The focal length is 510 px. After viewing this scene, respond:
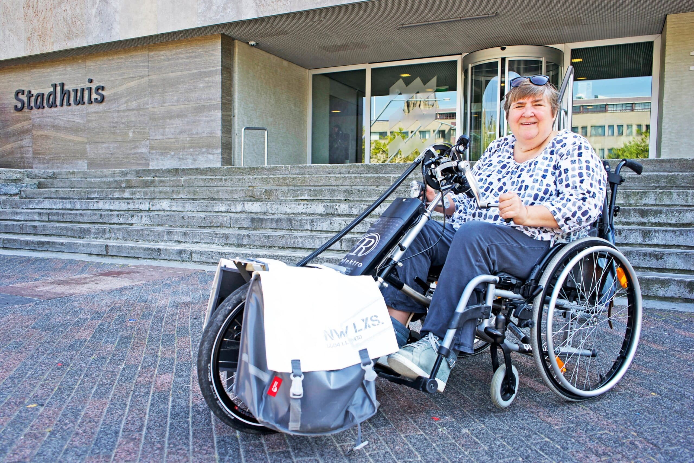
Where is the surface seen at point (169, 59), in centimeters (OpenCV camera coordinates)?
(-428, -414, 1220)

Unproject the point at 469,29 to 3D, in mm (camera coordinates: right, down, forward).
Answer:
(2543, -4210, 10570)

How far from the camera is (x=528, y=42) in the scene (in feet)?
36.7

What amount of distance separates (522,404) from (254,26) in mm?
10393

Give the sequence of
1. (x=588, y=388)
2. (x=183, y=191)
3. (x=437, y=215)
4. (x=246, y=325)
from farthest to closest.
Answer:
(x=183, y=191), (x=437, y=215), (x=588, y=388), (x=246, y=325)

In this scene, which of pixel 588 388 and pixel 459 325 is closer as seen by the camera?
pixel 459 325

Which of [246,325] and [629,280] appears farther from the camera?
[629,280]

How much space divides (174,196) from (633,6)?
28.7 ft

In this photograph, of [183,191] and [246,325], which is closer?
[246,325]

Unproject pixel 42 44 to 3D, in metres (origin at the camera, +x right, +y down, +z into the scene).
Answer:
(-7.79, -4.77, 12.98)

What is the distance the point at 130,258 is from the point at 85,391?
4.60m

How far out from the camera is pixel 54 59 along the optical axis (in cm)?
1361

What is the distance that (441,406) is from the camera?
2.33m

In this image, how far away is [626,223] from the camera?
5469 mm

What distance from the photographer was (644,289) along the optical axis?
444 cm

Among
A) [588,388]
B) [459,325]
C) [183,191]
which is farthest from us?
[183,191]

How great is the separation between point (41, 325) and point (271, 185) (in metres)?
4.92

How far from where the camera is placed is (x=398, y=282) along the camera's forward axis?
2.33 meters

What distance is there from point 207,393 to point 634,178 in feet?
21.3

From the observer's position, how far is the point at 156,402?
230 centimetres

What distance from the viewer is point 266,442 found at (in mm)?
1949

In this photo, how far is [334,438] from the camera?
200 cm

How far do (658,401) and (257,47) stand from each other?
11907 mm
